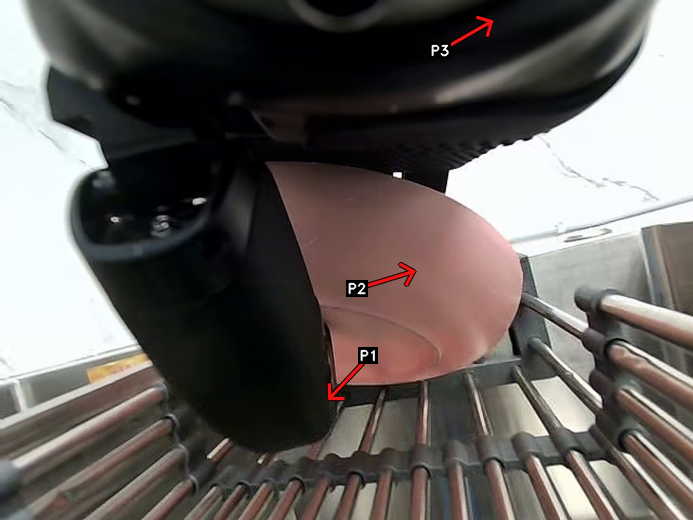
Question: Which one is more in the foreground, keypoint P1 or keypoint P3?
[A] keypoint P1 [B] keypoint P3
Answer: [B]

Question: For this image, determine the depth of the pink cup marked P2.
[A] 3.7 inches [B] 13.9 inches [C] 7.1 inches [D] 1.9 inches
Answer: [A]

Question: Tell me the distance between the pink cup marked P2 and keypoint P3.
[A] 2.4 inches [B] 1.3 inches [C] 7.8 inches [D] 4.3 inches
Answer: [A]

